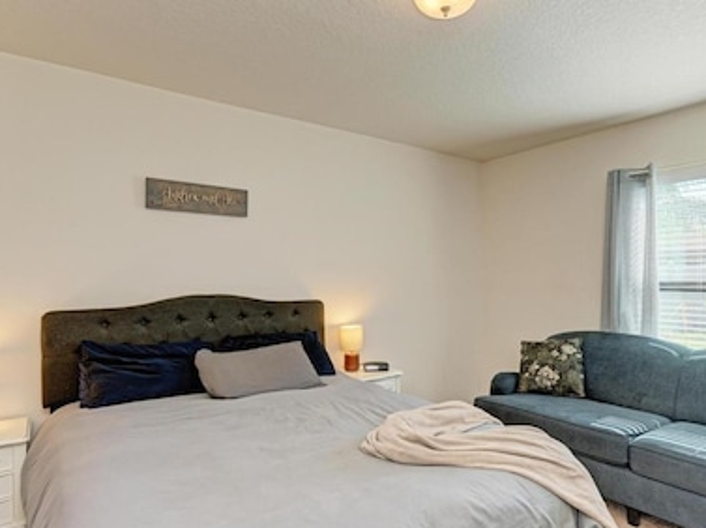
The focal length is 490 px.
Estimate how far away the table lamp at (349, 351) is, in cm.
373.7
